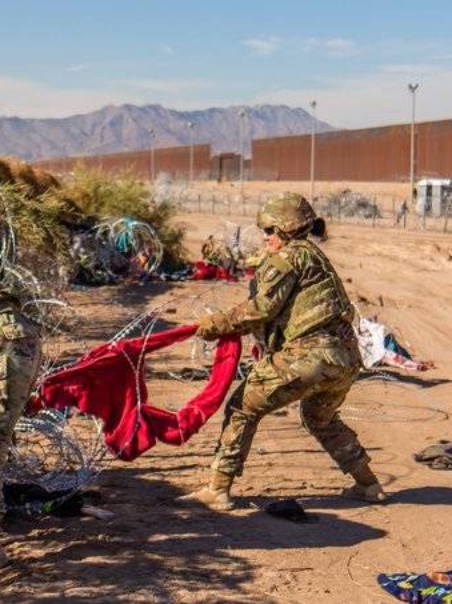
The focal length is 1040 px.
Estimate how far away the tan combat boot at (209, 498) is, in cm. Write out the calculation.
Opposite edges: (179, 496), (234, 505)
Actual span across the line of sight: about 32.5 cm
Apparent span = sqrt((234 - 179)^2 + (505 - 496)^2) = 56 px
Distance = focal length * actual span / apparent span = 1040 * 32.5 / 56 = 603.6 cm
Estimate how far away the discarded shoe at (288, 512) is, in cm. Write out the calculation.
Opposite edges: (264, 506), (313, 519)
Actual span across the line of sight: about 29.5 cm
Apparent span = sqrt((313 - 264)^2 + (519 - 506)^2) = 51 px
Distance = focal length * actual span / apparent span = 1040 * 29.5 / 51 = 601.6 cm
